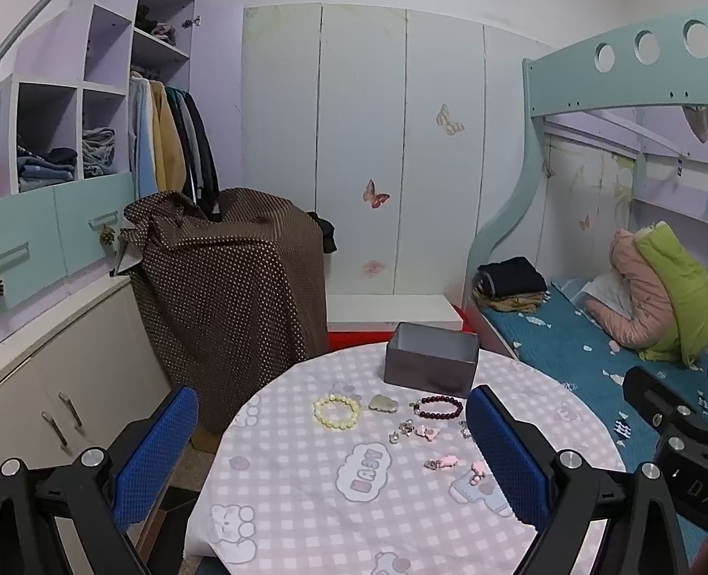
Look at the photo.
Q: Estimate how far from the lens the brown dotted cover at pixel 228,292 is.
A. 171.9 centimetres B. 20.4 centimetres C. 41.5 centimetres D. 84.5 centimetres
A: D.
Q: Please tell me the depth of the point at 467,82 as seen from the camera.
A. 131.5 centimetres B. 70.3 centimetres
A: A.
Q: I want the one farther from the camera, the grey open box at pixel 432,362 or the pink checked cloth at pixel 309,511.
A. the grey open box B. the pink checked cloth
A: A.
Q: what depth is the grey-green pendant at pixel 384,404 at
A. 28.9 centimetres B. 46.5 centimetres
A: B.
